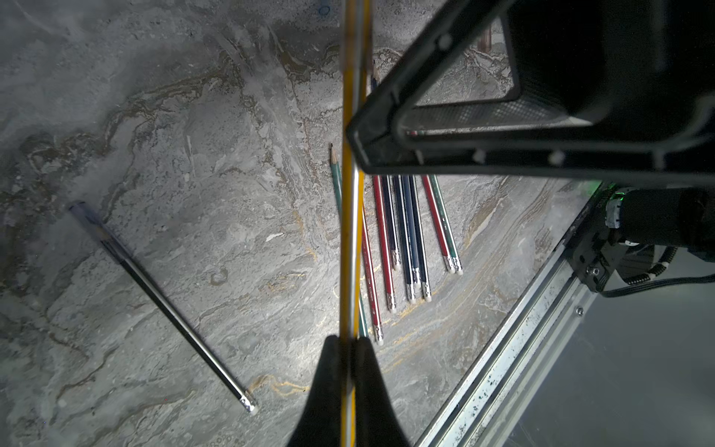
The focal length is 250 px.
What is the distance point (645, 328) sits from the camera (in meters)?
0.35

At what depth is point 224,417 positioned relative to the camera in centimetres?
20.4

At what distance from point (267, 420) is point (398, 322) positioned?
0.456ft

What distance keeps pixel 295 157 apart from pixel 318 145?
0.02 m

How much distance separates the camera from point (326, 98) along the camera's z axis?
0.23 meters

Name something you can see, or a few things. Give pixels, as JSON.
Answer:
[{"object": "yellow pencil", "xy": [350, 232]}]

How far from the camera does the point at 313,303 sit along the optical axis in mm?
223

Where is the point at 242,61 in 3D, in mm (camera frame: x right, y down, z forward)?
(-91, -117, 207)

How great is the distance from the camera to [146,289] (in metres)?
0.18

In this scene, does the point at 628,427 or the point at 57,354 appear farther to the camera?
the point at 628,427

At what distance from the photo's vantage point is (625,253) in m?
0.32

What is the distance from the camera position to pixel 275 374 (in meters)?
0.21

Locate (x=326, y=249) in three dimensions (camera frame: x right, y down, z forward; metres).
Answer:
(-0.023, 0.032, 0.227)

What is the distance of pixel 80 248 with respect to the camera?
0.18m

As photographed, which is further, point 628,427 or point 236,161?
point 628,427

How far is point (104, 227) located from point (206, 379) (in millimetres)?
133

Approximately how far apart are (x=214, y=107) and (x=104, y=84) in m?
0.07

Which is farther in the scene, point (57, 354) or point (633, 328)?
point (633, 328)
